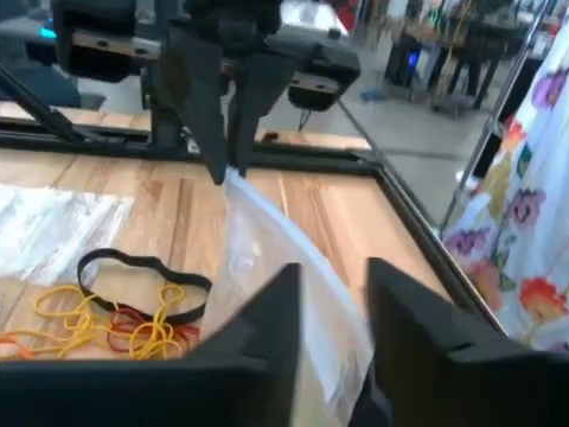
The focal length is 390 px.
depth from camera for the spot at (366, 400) It's 31.7 cm away.
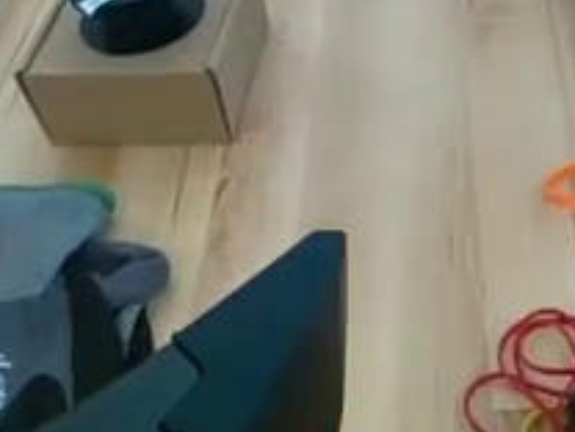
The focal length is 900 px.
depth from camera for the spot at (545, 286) It's 38.7 cm away.
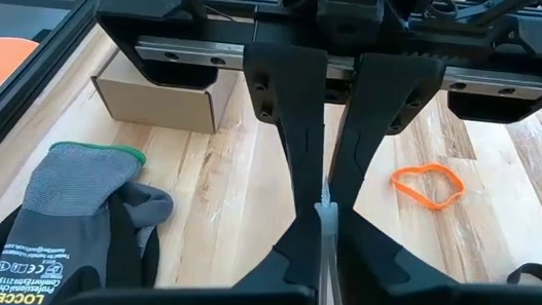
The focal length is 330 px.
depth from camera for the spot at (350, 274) It's 7.5 cm away.
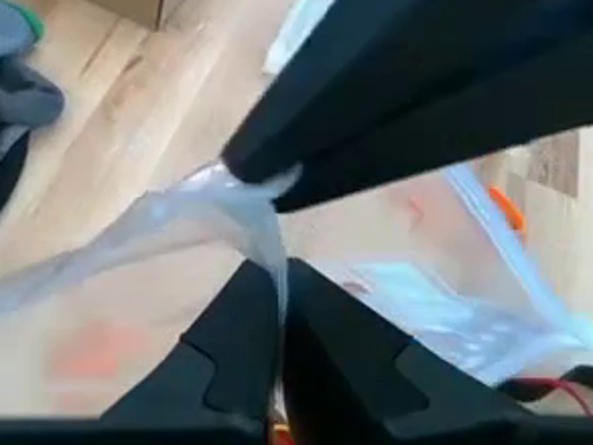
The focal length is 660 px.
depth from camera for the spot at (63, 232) It's 29.4 cm away.
